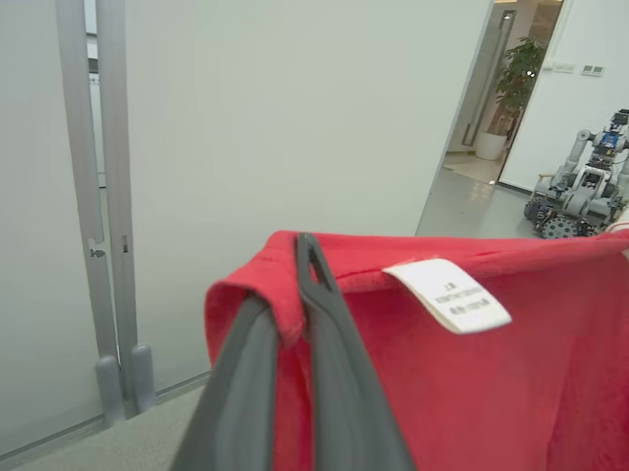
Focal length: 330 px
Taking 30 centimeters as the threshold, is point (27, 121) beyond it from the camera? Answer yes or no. Yes.
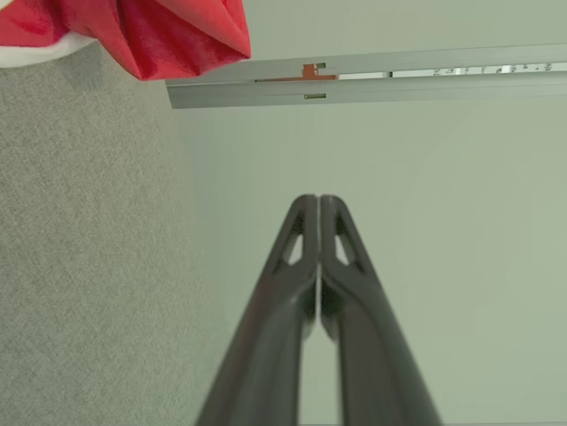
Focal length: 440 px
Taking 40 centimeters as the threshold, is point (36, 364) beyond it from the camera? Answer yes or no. No.
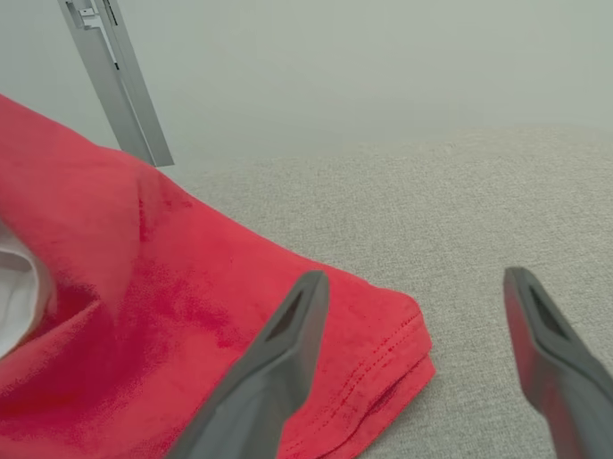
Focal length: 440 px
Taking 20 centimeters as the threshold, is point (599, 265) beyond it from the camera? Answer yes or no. Yes.
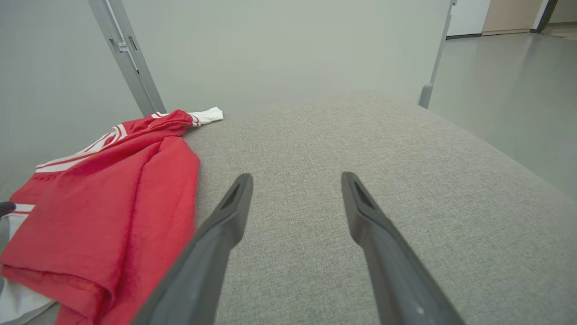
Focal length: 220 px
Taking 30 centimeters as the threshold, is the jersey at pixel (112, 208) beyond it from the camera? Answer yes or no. No.
